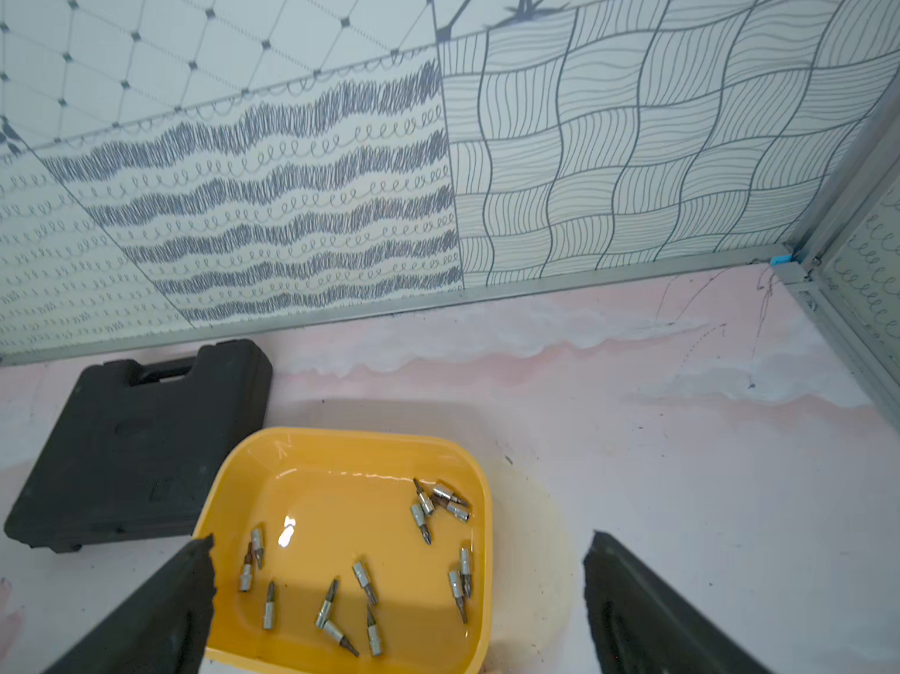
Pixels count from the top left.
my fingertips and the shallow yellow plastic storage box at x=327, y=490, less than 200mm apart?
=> Nope
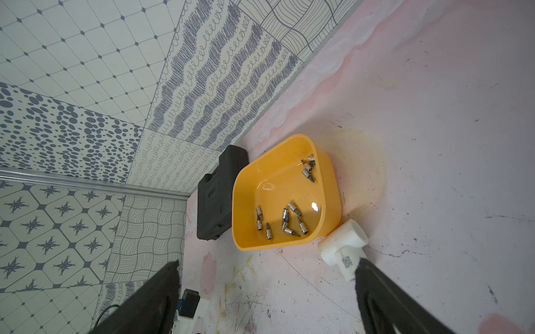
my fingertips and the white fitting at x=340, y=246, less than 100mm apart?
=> Nope
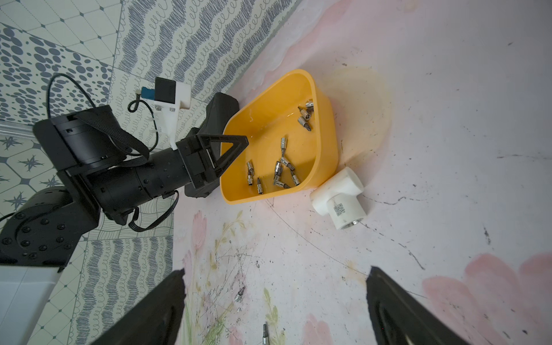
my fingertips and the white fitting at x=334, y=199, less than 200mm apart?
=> Yep
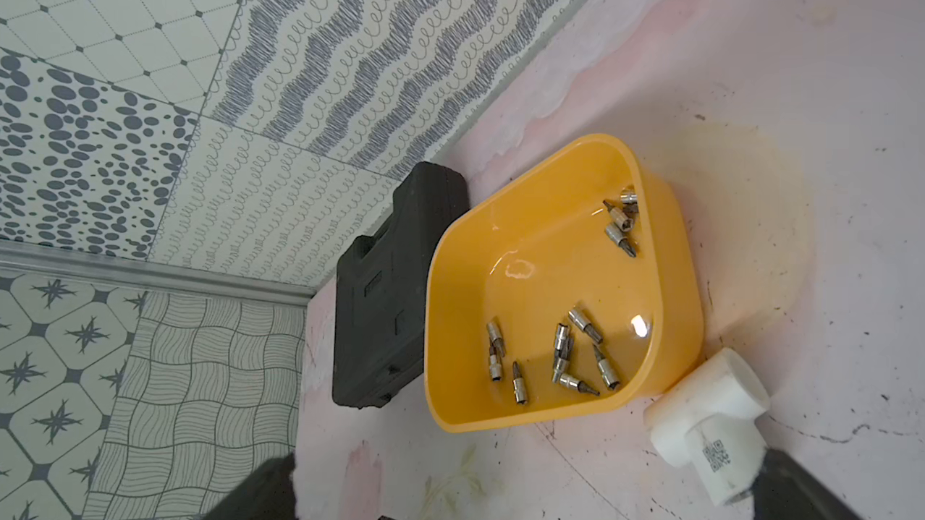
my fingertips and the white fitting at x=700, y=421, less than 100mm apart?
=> Nope
